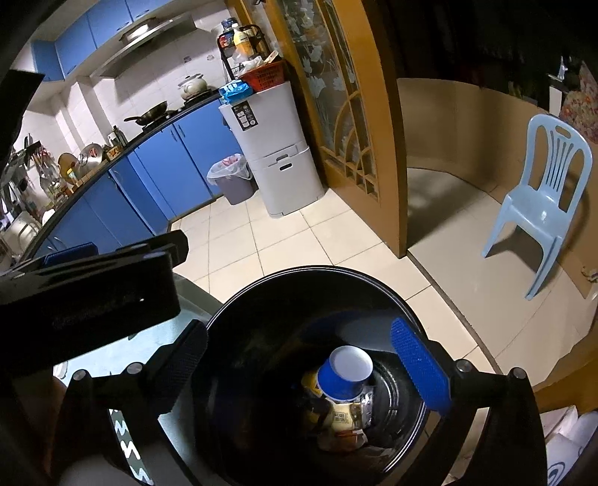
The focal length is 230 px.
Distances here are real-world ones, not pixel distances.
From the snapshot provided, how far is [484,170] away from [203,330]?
1432 millimetres

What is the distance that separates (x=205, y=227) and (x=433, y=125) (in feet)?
5.417

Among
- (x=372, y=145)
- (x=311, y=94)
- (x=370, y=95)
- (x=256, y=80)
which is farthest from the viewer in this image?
(x=311, y=94)

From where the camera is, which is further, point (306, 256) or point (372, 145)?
point (306, 256)

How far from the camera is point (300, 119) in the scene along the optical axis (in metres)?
1.105

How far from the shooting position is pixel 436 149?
1123mm

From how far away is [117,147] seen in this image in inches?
50.01

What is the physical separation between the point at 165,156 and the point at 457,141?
1.959 meters

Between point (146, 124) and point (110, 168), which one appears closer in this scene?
point (110, 168)

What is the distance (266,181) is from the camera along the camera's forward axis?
3.851ft

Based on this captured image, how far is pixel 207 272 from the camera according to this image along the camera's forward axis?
1184 millimetres

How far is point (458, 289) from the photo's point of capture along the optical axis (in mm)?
669

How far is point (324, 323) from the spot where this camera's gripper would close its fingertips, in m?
0.162

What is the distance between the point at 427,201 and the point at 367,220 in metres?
0.336

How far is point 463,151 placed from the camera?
980mm

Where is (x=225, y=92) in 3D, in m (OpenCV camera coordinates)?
(-0.328, -0.726, 0.810)

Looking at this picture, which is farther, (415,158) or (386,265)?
(415,158)

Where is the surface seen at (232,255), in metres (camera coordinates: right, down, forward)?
(-0.360, 0.009, 1.218)

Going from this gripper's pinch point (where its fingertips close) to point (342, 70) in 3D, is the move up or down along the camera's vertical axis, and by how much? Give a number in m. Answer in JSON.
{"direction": "up", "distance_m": 0.615}

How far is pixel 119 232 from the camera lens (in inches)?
40.36

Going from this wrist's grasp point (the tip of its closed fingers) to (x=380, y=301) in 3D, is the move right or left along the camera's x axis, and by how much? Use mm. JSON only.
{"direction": "right", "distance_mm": 71}

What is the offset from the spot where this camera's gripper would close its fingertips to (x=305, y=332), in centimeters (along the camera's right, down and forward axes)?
(0.8, 6.8, 16.3)

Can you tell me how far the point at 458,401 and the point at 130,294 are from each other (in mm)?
106

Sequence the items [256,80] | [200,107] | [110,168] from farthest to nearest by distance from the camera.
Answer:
[200,107]
[110,168]
[256,80]

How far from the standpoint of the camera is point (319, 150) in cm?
116.7

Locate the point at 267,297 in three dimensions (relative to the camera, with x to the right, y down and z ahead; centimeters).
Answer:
(-3.4, 4.8, 24.6)

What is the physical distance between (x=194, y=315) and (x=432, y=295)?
771 mm
